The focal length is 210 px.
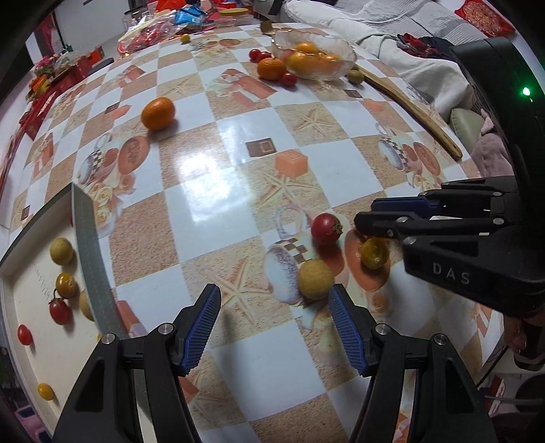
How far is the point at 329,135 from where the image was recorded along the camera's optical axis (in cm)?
19.7

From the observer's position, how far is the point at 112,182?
16.0 centimetres

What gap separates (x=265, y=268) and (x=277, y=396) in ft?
0.320

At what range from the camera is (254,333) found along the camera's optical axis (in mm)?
133

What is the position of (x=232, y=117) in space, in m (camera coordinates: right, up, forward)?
(-0.044, 0.122, 0.194)

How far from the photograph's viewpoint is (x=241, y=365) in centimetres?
12.5

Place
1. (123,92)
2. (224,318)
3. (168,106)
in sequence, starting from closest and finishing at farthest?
(224,318) → (168,106) → (123,92)

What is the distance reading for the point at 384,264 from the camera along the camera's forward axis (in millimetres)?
158

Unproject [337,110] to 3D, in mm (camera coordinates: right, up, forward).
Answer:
(76, 147, 214)

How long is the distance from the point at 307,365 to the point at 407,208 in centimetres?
13.7

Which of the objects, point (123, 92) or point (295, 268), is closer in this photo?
point (295, 268)

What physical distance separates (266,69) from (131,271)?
0.265m

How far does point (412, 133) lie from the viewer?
22.2cm

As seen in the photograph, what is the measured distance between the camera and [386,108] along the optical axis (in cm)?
23.3

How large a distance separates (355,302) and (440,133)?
0.957 ft

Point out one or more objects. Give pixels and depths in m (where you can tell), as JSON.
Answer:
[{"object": "red tomato", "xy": [325, 228], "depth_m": 0.143}, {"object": "white tray", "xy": [31, 344]}, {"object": "tan fruit", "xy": [315, 279], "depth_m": 0.129}, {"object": "yellow tomato", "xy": [374, 253], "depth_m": 0.145}]

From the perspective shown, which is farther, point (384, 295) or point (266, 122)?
point (266, 122)

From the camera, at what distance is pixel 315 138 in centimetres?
19.3
